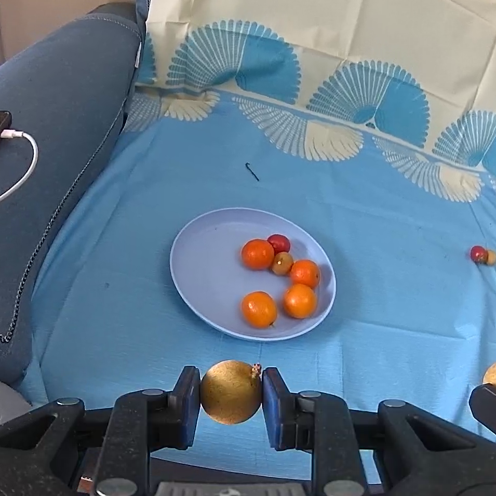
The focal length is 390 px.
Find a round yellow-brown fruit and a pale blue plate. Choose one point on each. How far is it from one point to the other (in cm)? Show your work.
Round yellow-brown fruit: pixel (231, 393), depth: about 12.8 cm
Pale blue plate: pixel (202, 268), depth: about 44.6 cm
Offset in the image plane: about 6.5 cm
Depth offset = 44.6 - 12.8 = 31.8 cm
Straight-line distance = sqrt(offset in the image plane^2 + depth offset^2) = sqrt(6.5^2 + 31.8^2) = 32.5 cm
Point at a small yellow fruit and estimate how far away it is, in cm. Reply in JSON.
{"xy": [492, 258], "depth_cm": 55.2}
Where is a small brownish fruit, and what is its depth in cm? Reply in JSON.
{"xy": [283, 263], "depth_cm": 45.2}
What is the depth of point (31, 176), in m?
0.347
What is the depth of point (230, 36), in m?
0.608
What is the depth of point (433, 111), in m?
0.683
